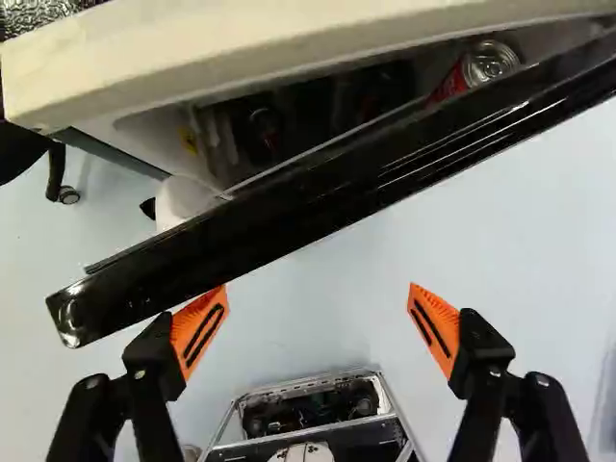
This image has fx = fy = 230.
Measured from the camera, the point at <319, 352> is 893 millimetres away.
In camera coordinates, the point at <274, 299> has a depth of 895 millimetres.
The distance between the lens and the point at <523, 21> is 141 millimetres.
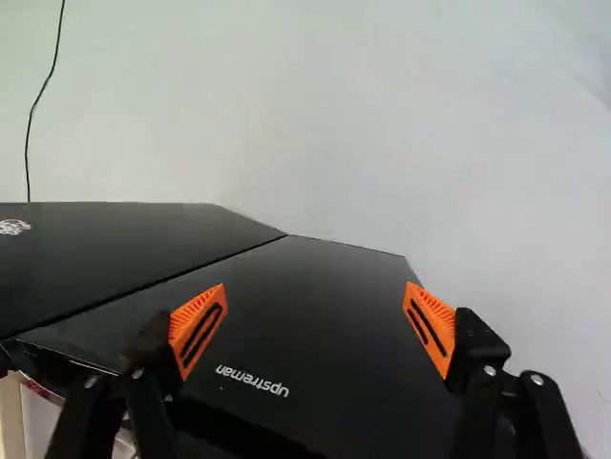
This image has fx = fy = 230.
Measured from the camera, the point at <191, 258> is 466 millimetres away.
In camera coordinates, the point at <326, 113> has a depth of 866 millimetres.
The distance between the lens and the point at <156, 55> is 1022 millimetres.
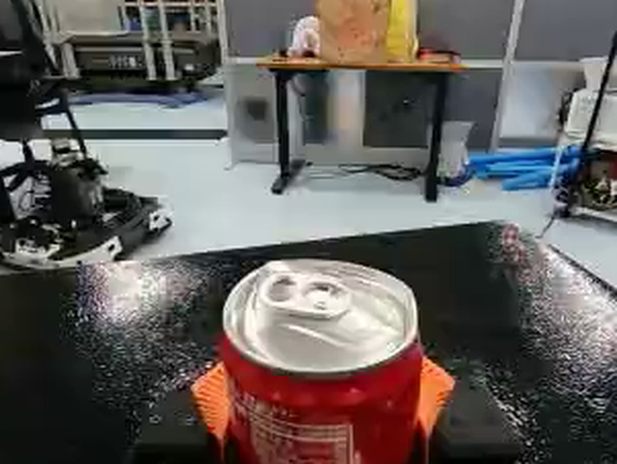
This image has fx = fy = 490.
Measured from the camera, the point at <35, 167> is 2748 millimetres away.
In camera coordinates, the fridge located at <29, 446> has a depth of 215 millimetres.
The distance between the lens and the point at <552, 161> is 2982 millimetres.
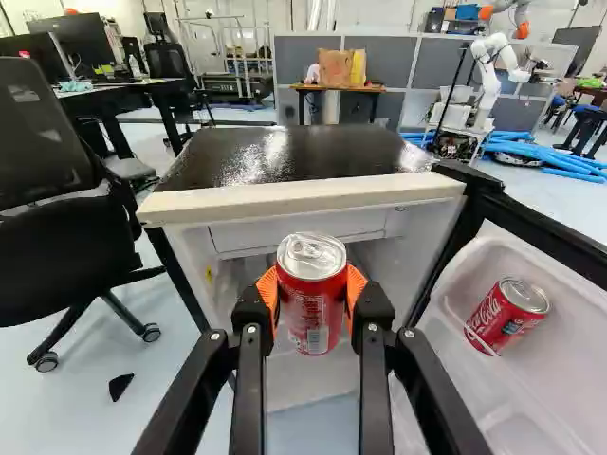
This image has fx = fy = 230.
Measured from the camera, the point at <87, 314> is 1012 millimetres away.
In camera coordinates, the red aluminium drink can located at <311, 296> has a depth of 164 millimetres.
The distance between the lens and the small fridge located at <303, 156> is 400 millimetres.
